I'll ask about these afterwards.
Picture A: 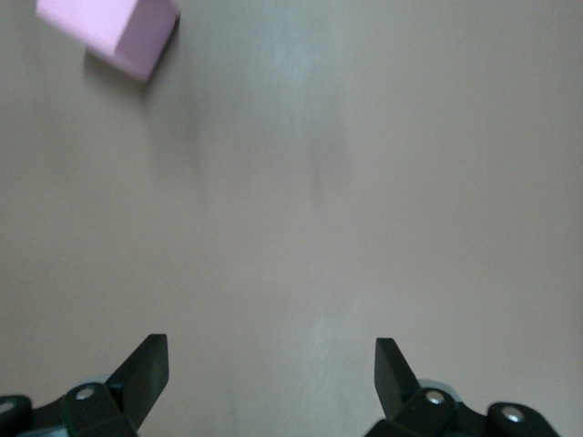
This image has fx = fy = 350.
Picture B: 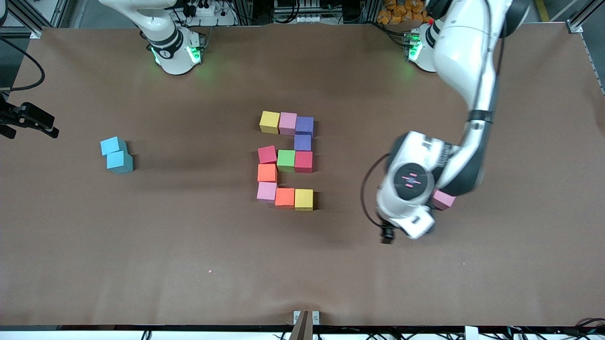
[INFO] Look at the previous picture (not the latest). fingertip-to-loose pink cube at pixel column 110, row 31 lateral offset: 4.5 in to the left
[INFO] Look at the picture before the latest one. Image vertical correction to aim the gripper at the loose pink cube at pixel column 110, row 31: Up
